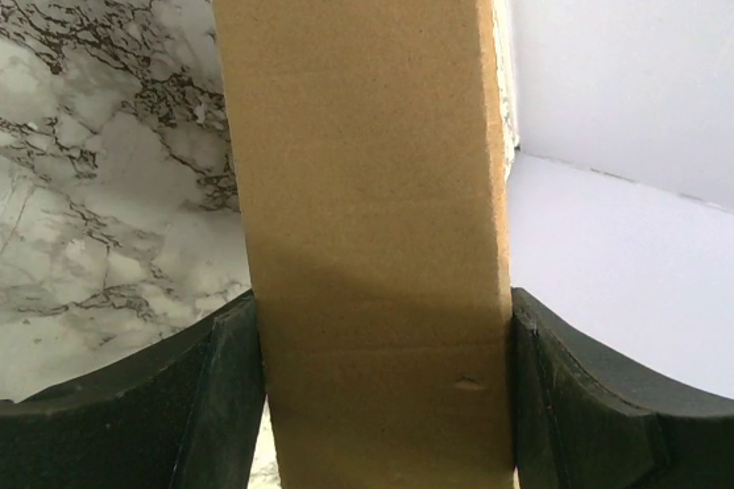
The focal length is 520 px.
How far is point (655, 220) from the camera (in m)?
0.849
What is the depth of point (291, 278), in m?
0.118
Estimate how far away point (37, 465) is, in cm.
5.2
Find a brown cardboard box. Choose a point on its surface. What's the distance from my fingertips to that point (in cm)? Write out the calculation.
Where the fingertips would meet: at (388, 296), depth ≈ 14.9 cm
Brown cardboard box: at (353, 11), depth ≈ 10.8 cm
Ahead = object depth - fingertip depth = 10.8 - 14.9 = -4.1 cm
Right of the fingertips ≈ -0.5 cm
Down from the fingertips ≈ -6.5 cm
Total distance = √(ahead² + right² + down²) = √((-4.1)² + (-0.5)² + (-6.5)²) = 7.7 cm
